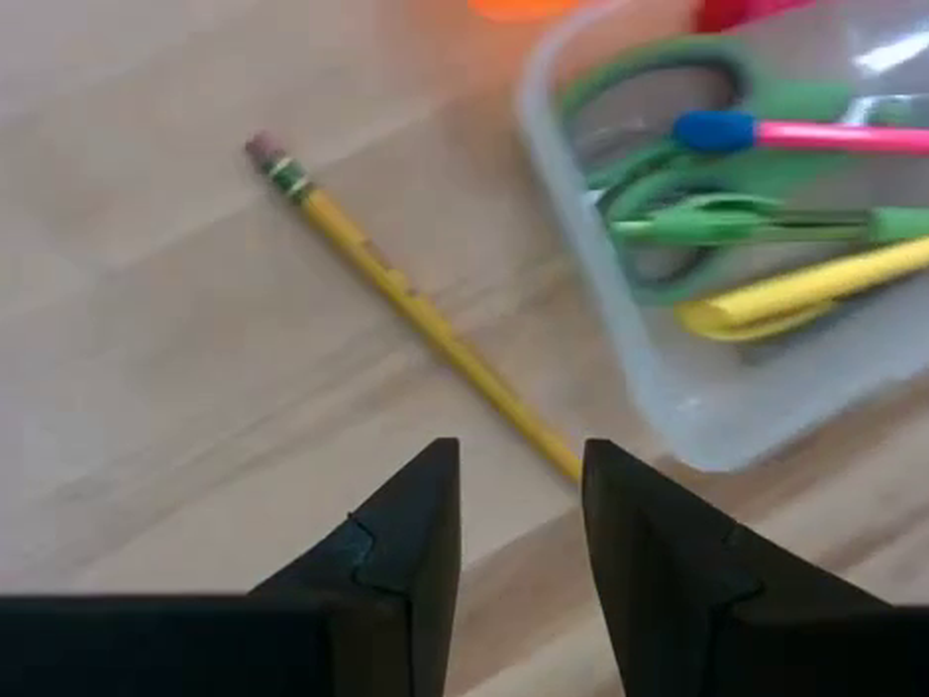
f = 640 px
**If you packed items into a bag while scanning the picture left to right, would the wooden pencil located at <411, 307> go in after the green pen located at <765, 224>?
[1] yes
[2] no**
[2] no

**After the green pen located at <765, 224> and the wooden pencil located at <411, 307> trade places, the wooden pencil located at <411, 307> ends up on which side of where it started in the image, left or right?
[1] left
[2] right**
[2] right

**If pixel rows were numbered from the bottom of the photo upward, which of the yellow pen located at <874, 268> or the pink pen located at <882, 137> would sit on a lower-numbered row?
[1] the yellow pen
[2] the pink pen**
[1] the yellow pen

